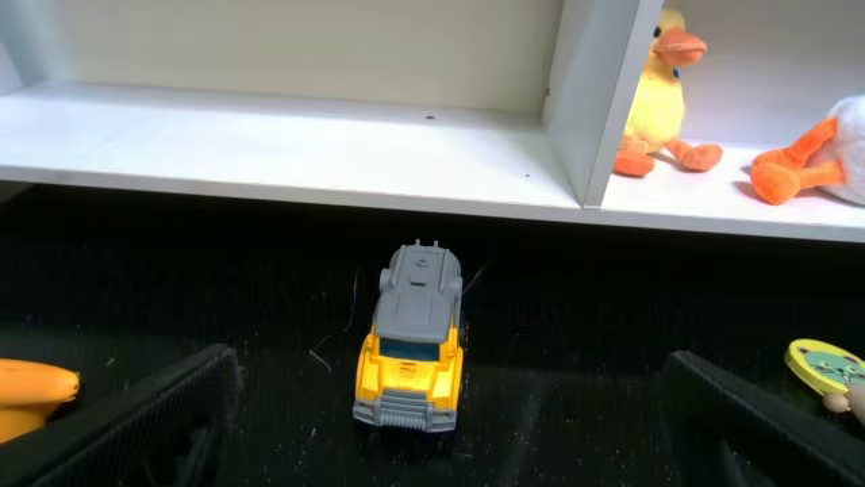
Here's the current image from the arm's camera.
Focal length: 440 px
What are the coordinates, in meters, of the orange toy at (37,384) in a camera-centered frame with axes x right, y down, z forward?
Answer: (-0.213, 0.077, 0.240)
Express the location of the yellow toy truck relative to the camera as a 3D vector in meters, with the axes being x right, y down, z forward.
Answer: (-0.007, 0.064, 0.235)
